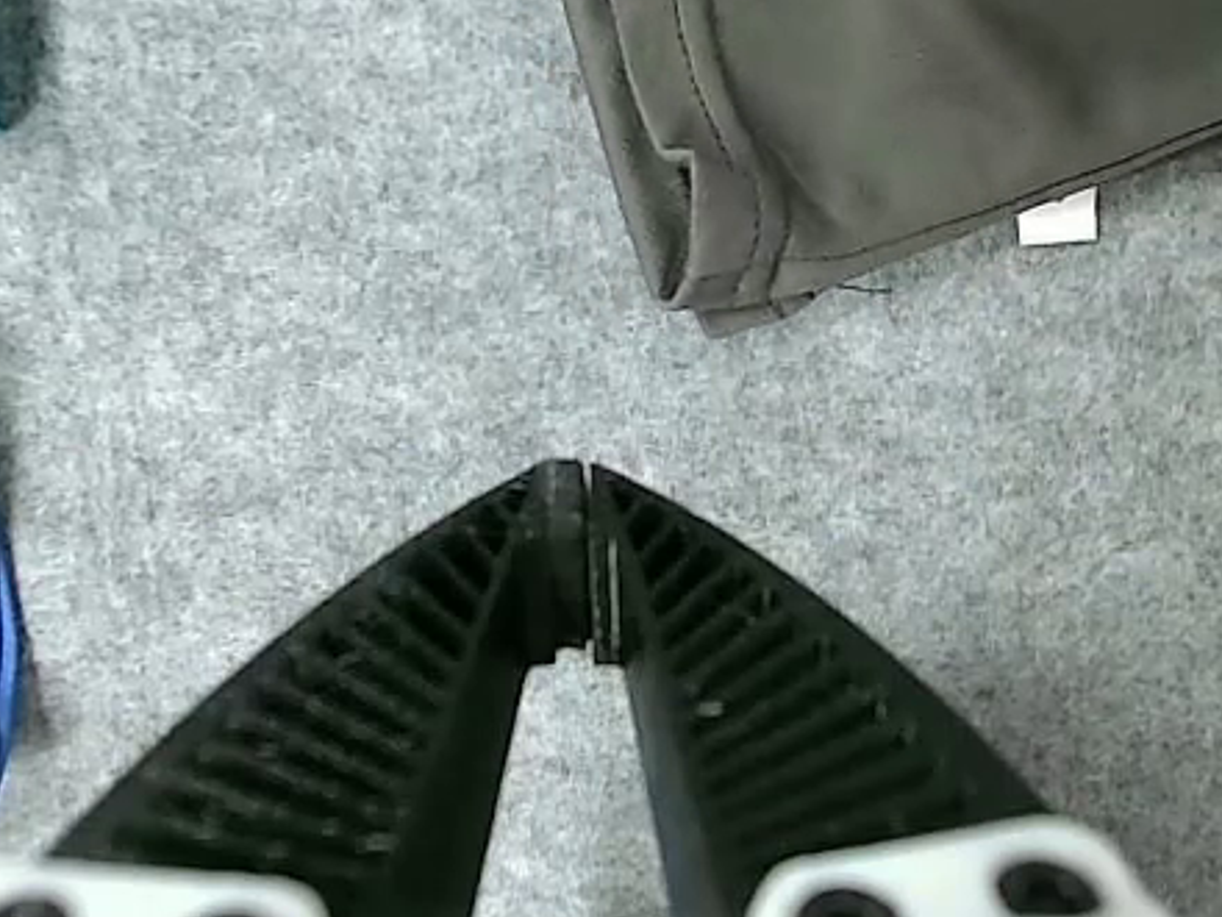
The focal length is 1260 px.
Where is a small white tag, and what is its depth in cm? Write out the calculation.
Location: (1070, 220)
Edge pixels: (1017, 221), (1094, 214)
Size in pixels = √((1094 - 1017)² + (221 - 214)²) = 77 px
Physical size ≈ 1.3 cm
Depth = focal length × physical size / size in pixels = 1260 × 1.3 / 77 = 21.3 cm
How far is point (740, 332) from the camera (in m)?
0.228
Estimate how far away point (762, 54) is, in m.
0.220
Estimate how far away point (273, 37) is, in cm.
22.2
